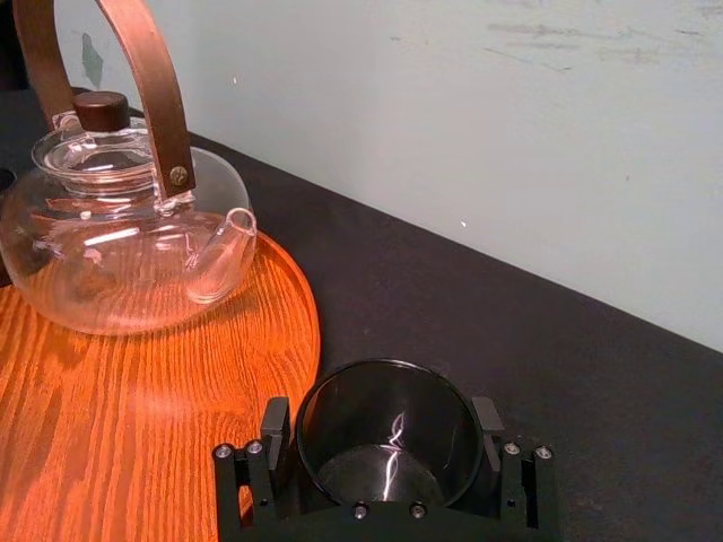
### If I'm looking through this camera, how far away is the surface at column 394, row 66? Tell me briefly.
The surface at column 394, row 66 is at a depth of 34.7 cm.

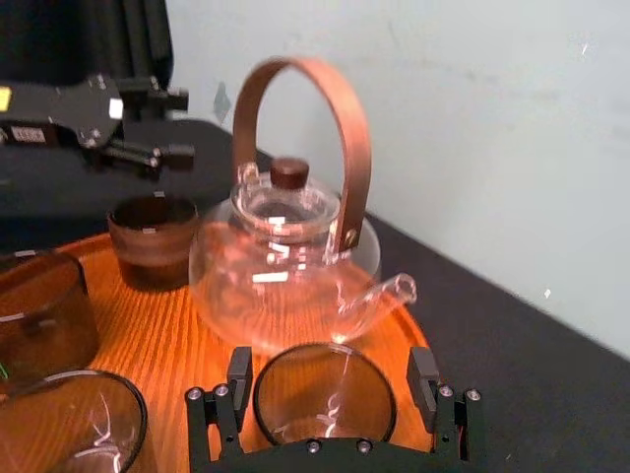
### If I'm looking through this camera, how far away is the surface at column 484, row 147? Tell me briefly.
The surface at column 484, row 147 is at a depth of 36.6 cm.

